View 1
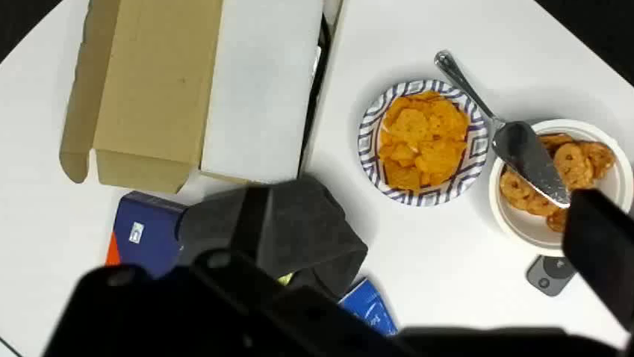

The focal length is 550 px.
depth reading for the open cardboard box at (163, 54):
61.4 centimeters
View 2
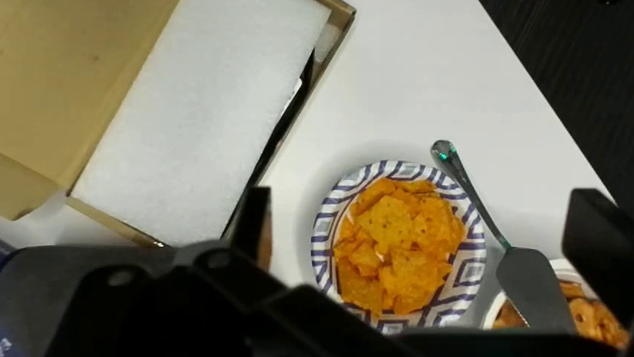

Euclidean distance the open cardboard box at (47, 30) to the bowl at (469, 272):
38.2 centimeters
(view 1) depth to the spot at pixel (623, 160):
60.9 centimeters
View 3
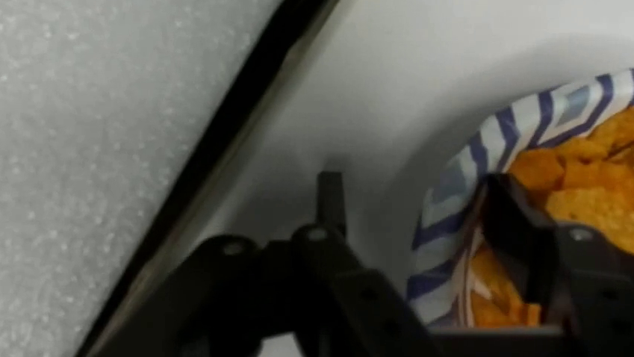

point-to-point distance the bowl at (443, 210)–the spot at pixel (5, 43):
11.3 centimeters
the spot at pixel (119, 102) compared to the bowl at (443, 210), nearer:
the spot at pixel (119, 102)
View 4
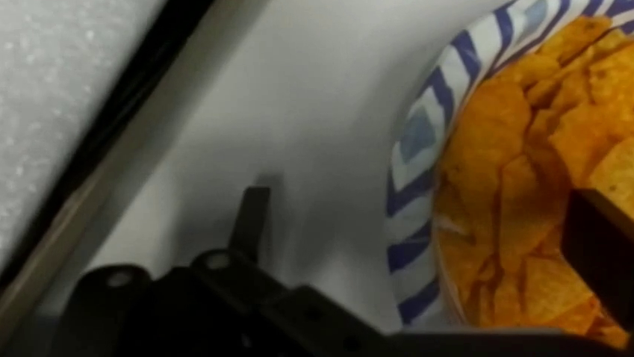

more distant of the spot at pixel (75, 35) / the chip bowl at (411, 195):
the chip bowl at (411, 195)
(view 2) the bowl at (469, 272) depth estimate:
46.5 centimeters
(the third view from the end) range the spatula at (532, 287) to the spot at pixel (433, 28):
24.5 centimeters
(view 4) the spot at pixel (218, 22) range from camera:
14.8 centimeters
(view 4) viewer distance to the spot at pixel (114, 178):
14.5 centimeters
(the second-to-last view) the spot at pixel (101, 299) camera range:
12.0 centimeters
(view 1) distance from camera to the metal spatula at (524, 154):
59.4 centimeters
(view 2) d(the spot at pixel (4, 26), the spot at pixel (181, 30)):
12.5 centimeters
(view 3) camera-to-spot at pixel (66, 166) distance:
11.7 centimeters
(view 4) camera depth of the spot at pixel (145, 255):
15.8 centimeters
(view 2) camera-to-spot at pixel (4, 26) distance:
38.4 centimeters
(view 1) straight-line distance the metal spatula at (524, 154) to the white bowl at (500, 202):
7.0 centimeters
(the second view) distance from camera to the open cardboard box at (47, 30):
39.6 centimeters
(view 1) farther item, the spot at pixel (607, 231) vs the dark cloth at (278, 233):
the dark cloth at (278, 233)
